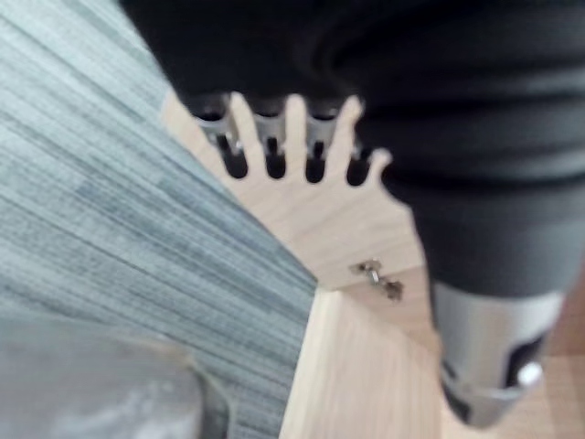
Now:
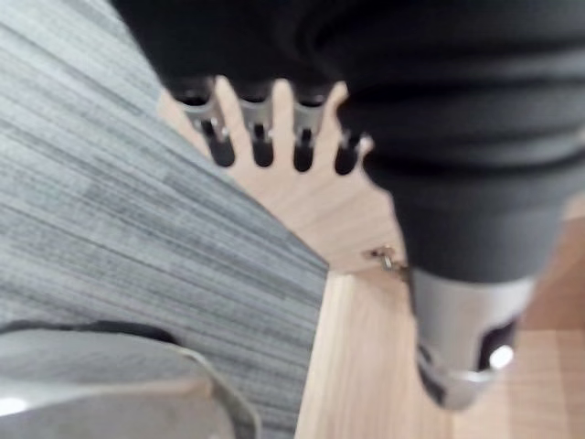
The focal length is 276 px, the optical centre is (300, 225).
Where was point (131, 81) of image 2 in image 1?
[136, 91]
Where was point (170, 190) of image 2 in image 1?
[163, 195]
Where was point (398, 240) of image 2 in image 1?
[385, 253]
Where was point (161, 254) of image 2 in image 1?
[147, 256]
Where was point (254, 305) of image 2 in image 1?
[238, 316]
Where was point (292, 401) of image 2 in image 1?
[273, 422]
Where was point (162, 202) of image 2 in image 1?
[154, 205]
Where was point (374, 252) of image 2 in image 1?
[361, 266]
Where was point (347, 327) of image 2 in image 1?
[333, 345]
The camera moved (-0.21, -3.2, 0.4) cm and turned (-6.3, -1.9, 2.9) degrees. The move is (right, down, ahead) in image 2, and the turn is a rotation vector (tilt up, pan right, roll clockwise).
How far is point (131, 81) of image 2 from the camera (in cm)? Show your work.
Same point in image 1: (136, 91)
Lens distortion: small
Corrected for the turn = (136, 91) rotated by (6.3, 1.9, -2.9) degrees = (131, 63)
Parallax in y = 63 - 81 = -18 px
Pixels from centre = 63 - 225 = -162 px
Depth = (focal length * move down - pixels from centre * move ahead) / parallax = (276 * (-3.2) - (-162) * 0.4) / (-18) = (-883.2 - (-64.8)) / (-18) = -818.4 / (-18) = 45.5 cm
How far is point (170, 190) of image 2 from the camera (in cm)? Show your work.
Same point in image 1: (163, 195)
Lens distortion: small
Corrected for the turn = (163, 195) rotated by (6.3, 1.9, -2.9) degrees = (170, 171)
Parallax in y = 171 - 190 = -19 px
Pixels from centre = 171 - 225 = -54 px
Depth = (focal length * move down - pixels from centre * move ahead) / parallax = (276 * (-3.2) - (-54) * 0.4) / (-19) = (-883.2 - (-21.6)) / (-19) = -861.6 / (-19) = 45.3 cm
